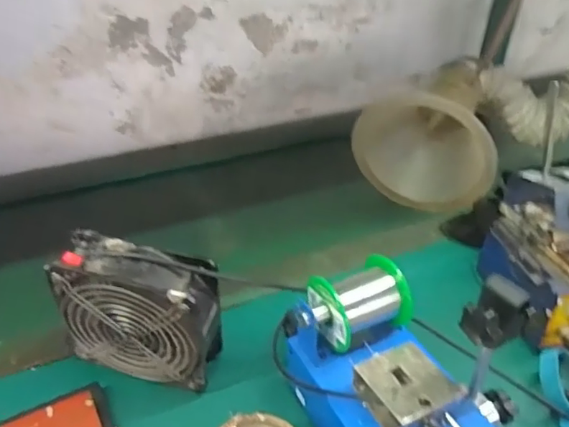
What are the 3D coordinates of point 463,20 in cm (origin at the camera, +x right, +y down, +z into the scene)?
(37.0, -39.9, 107.6)

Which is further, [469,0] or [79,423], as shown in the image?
[469,0]

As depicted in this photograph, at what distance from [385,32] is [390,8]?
0.046 meters

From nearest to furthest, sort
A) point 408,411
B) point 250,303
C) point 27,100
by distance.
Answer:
point 408,411, point 250,303, point 27,100

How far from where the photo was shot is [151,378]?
0.520 m

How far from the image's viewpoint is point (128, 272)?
447 millimetres

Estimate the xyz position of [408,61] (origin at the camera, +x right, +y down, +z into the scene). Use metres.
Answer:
(0.261, -0.321, 1.093)

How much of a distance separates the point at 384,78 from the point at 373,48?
0.070m

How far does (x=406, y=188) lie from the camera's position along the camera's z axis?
0.706 m

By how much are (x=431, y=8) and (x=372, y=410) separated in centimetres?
87.2

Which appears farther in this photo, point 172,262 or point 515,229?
point 515,229

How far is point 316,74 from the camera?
102.8cm

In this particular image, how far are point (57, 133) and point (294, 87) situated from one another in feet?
1.500

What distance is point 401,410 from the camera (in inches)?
16.16

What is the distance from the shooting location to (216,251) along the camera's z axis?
2.534 feet

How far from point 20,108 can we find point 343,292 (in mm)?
693

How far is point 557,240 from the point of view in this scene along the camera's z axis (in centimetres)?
56.7

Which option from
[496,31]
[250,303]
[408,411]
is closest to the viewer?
[408,411]

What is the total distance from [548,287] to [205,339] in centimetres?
35.8

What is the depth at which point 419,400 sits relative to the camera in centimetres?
41.4

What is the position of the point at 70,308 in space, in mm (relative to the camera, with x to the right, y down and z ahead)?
(-204, 91, 482)

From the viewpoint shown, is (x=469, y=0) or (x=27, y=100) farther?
(x=469, y=0)

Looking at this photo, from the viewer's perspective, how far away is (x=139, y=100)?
3.011 ft
